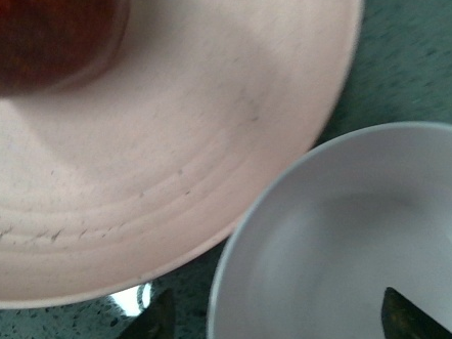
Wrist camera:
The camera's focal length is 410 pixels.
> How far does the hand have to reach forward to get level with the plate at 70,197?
58 mm
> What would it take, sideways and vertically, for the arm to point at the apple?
Left by 63 mm, up by 59 mm
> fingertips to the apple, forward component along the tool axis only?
27 mm
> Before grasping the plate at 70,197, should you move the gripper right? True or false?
False
